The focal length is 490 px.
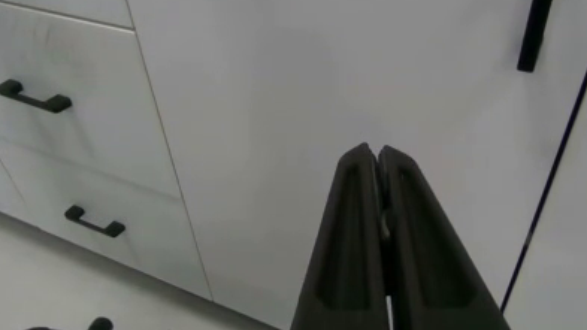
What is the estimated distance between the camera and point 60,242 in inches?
39.25

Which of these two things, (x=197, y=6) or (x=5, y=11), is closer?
(x=197, y=6)

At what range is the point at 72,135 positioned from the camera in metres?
0.645

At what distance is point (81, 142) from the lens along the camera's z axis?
2.118 feet

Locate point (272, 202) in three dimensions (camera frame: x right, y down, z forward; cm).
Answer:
(-2.1, 4.2, 53.9)

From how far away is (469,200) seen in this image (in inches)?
15.68

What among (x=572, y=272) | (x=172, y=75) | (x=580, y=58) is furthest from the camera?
(x=172, y=75)

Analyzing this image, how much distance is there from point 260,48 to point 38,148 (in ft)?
1.453

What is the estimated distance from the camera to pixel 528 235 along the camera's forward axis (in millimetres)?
383

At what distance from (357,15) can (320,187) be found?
0.614 feet

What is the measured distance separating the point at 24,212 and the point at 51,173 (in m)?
0.196

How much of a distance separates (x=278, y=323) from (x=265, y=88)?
39.1 centimetres

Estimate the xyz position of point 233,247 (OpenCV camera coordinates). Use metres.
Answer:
(-0.073, 0.105, 0.630)

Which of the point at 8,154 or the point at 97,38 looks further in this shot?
the point at 8,154

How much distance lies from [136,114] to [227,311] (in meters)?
0.425

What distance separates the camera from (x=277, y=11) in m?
0.388

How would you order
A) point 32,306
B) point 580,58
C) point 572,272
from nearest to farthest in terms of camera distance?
point 580,58, point 572,272, point 32,306

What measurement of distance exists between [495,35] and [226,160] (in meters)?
0.310

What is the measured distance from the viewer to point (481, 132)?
0.356 m

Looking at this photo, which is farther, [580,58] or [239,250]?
[239,250]

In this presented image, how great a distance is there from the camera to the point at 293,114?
1.468ft

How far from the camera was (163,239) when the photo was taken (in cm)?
70.5

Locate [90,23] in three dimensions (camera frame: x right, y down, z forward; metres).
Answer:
(-0.195, -0.138, 0.499)
